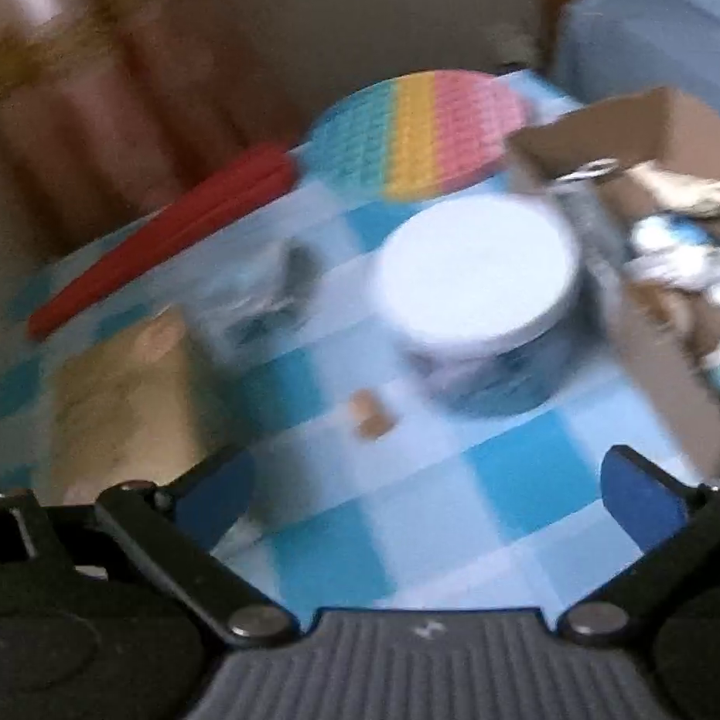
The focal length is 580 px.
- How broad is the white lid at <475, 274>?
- About 97 millimeters.
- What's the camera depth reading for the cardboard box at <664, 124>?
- About 374 millimeters.
